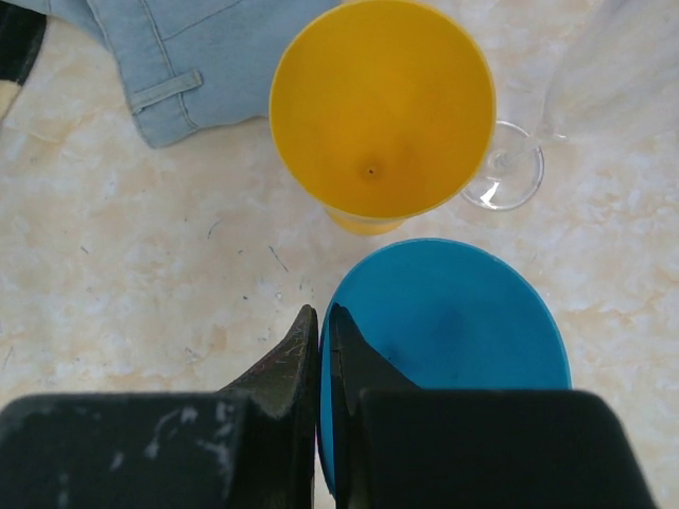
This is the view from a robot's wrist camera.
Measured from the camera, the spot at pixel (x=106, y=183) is 32 centimeters away.
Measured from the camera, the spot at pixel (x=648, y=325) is 31 centimeters away.
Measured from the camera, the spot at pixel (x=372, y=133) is 24 centimeters away.
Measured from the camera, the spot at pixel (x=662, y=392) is 31 centimeters away.
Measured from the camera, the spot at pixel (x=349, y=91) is 20 centimeters away.
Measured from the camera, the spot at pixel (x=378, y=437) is 3 centimeters away.
